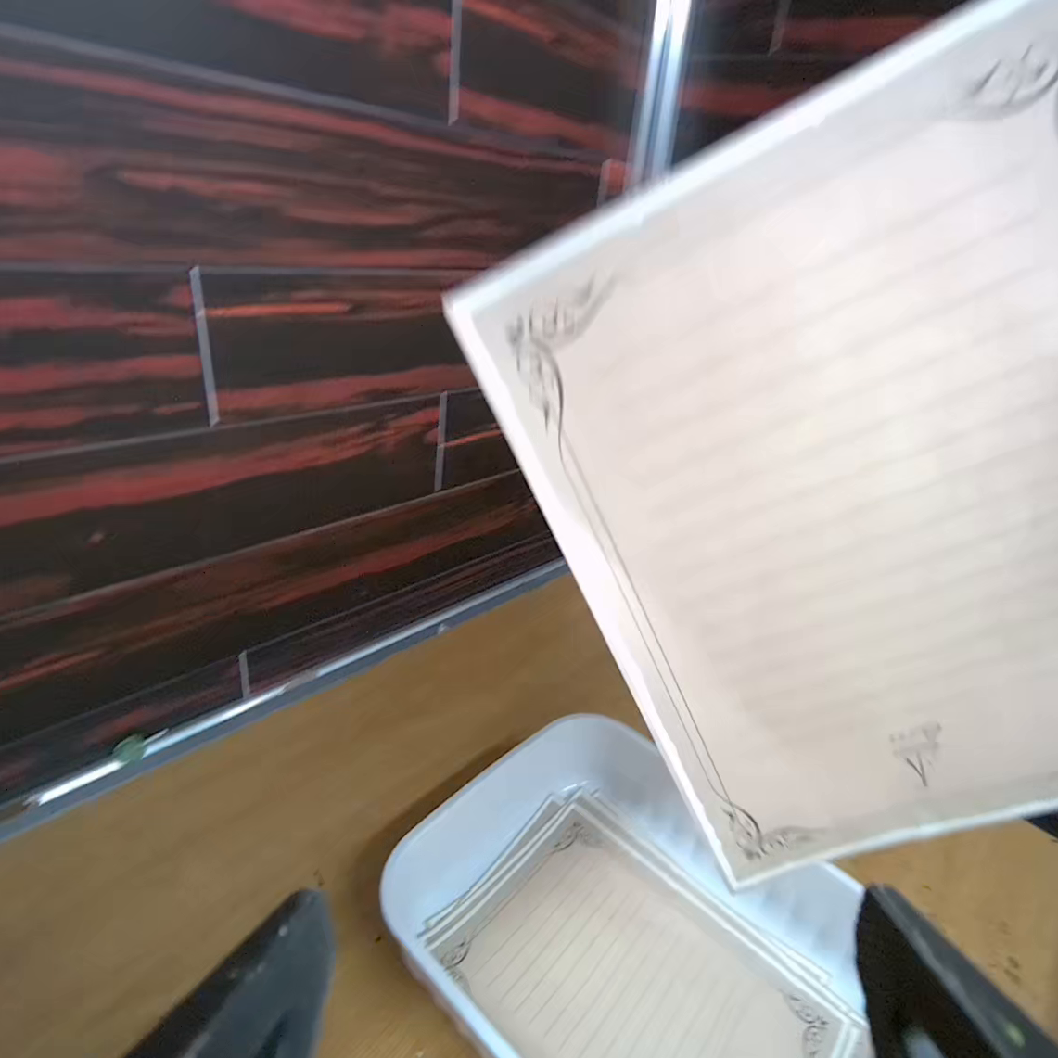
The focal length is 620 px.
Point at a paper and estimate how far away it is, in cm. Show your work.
Pixel: (870, 519)
Opposite edges: (795, 104), (954, 828)
Apparent span = sqrt((954 - 795)^2 + (828 - 104)^2) = 741 px
Real span: about 25.0 cm
Distance = focal length * real span / apparent span = 620 * 25.0 / 741 = 20.9 cm
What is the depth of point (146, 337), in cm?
42.5
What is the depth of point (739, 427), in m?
0.21
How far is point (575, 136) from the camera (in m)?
0.64
